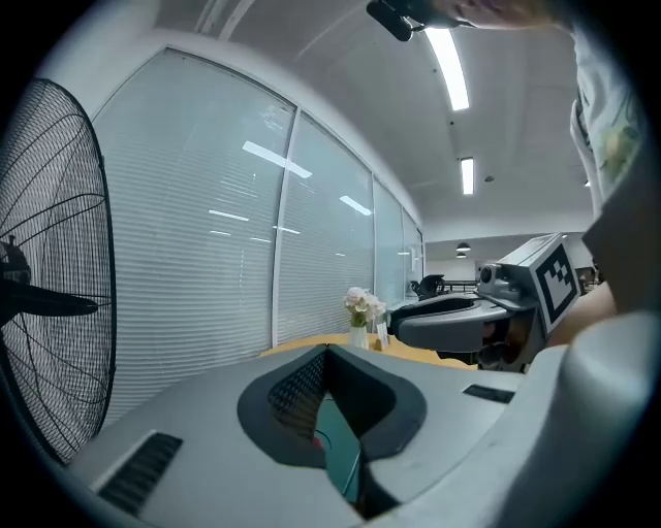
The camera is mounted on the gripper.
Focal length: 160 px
[request] Quick one: depth of the spot at (x=341, y=230)?
1. 1.2 m 2. 0.8 m
[reply] 1
[request] Report the depth value at the spot at (x=270, y=218).
1. 0.5 m 2. 1.3 m 3. 0.3 m 4. 0.8 m
[reply] 4
[request] Tell me the distance between the spot at (x=188, y=294) and the spot at (x=270, y=218).
1. 0.8 m 2. 0.5 m
[reply] 2
[request] Estimate the true distance between the spot at (x=362, y=259) and the spot at (x=341, y=192).
1. 0.3 m 2. 0.6 m
[reply] 2
[request] Report the depth difference of the spot at (x=354, y=251) with respect to the spot at (x=188, y=294).
1. 0.9 m 2. 1.5 m
[reply] 1
